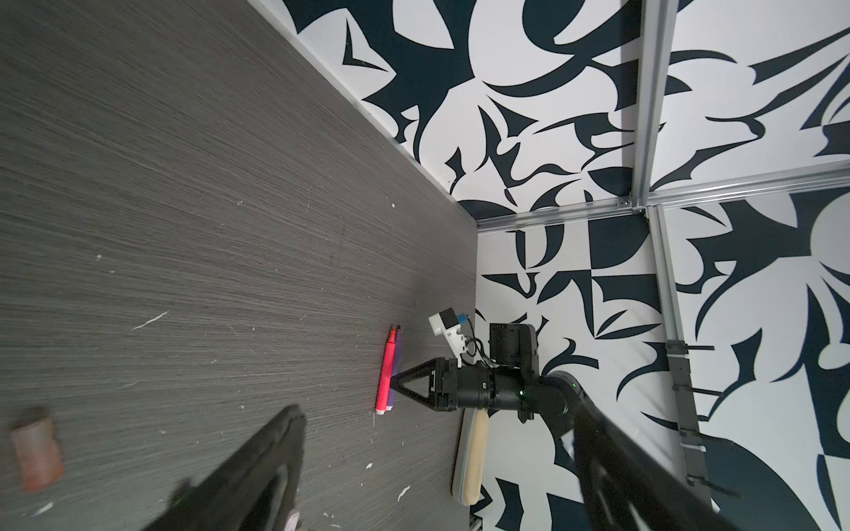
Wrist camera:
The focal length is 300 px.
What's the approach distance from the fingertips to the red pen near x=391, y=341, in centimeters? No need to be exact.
Roughly 32cm
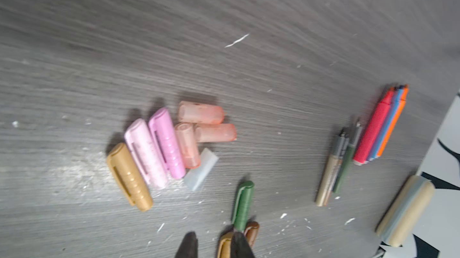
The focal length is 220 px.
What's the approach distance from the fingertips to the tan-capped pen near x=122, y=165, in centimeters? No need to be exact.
Roughly 6cm
